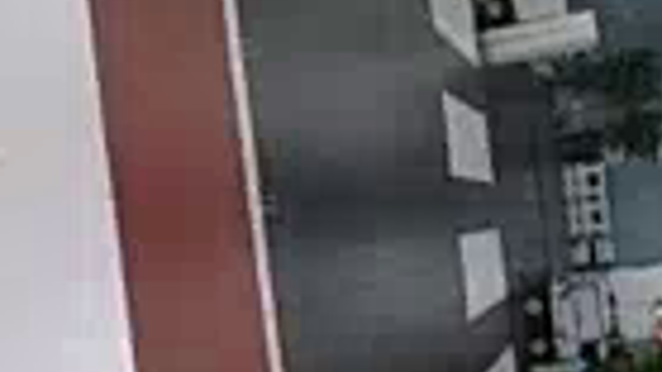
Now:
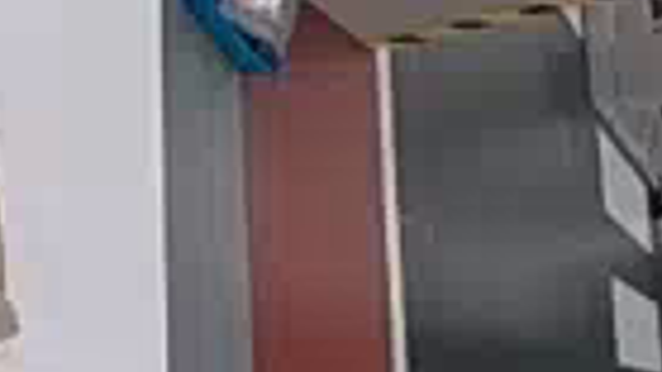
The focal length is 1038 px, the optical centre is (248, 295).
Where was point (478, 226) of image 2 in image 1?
[316, 46]
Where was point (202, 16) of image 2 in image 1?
out of view
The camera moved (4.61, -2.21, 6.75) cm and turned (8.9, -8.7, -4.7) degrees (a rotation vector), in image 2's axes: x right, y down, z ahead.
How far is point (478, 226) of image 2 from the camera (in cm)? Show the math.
Same point in image 1: (316, 46)
Lens distortion: small
With the camera's turn undone = (316, 46) rotated by (-8.9, 8.7, 4.7) degrees = (487, 221)
Shift in x = 487 - 478 = 9 px, too small to triangulate
Depth ≈ 400.4 cm
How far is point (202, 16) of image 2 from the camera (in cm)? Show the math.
Same point in image 1: out of view, so can't triangulate
Depth ≈ 215.9 cm
